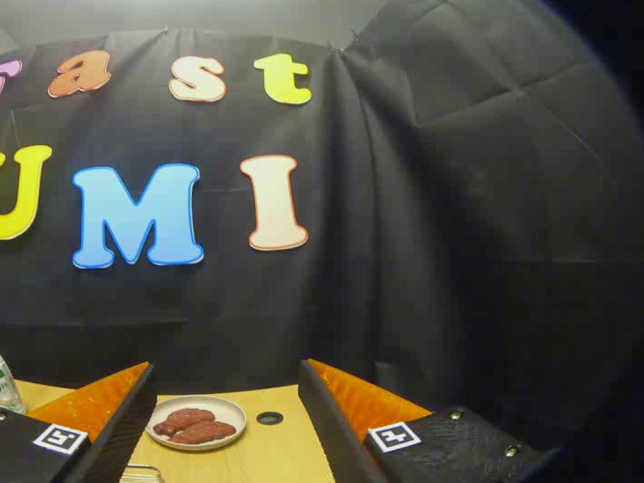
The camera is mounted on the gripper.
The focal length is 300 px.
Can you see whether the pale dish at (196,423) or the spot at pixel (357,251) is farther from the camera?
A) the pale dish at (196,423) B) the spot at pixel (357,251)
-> B
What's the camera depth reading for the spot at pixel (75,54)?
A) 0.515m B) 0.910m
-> A
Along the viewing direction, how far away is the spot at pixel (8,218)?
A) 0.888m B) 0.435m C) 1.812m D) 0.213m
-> B
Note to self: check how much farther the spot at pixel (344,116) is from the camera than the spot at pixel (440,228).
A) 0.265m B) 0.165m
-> B
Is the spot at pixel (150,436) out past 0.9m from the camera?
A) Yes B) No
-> B
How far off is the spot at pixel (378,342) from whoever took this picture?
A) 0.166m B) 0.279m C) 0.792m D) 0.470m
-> C
